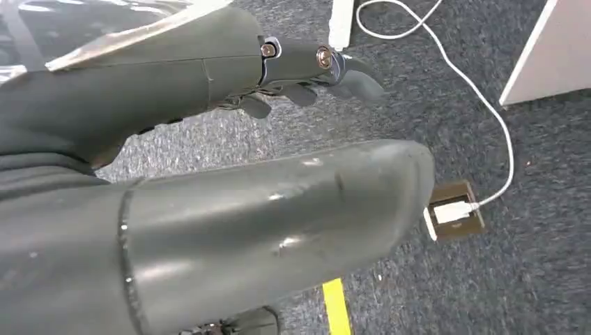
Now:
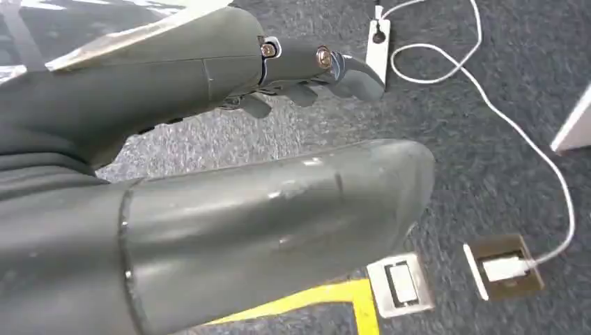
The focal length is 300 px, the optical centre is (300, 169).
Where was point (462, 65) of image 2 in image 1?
[424, 22]
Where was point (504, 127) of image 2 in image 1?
[460, 82]
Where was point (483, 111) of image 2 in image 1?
[441, 67]
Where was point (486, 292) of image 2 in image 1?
[435, 233]
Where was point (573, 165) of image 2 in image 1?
[516, 118]
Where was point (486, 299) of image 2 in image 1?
[435, 239]
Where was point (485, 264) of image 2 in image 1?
[435, 208]
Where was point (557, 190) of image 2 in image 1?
[502, 140]
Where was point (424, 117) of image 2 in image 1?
[387, 72]
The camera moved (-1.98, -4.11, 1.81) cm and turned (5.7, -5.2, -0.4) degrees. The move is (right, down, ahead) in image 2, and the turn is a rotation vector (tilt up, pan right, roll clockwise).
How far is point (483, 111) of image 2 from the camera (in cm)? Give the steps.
Match in image 1: (441, 67)
Lens distortion: small
With the camera's turn undone = (441, 67) rotated by (-5.7, 5.2, 0.4) degrees = (472, 96)
Disparity in y = 96 - 111 = -15 px
Pixels from centre = 96 - 169 = -73 px
Depth = (focal length * move down - pixels from centre * move ahead) / disparity = (300 * (-4.11) - (-73) * 1.81) / (-15) = (-1233 - (-132.13)) / (-15) = -1100.87 / (-15) = 73.4 cm
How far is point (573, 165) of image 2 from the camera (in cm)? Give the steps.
Match in image 1: (516, 118)
Lens distortion: small
With the camera's turn undone = (516, 118) rotated by (-5.7, 5.2, 0.4) degrees = (558, 147)
Disparity in y = 147 - 165 = -18 px
Pixels from centre = 147 - 169 = -22 px
Depth = (focal length * move down - pixels from centre * move ahead) / disparity = (300 * (-4.11) - (-22) * 1.81) / (-18) = (-1233 - (-39.82)) / (-18) = -1193.18 / (-18) = 66.3 cm
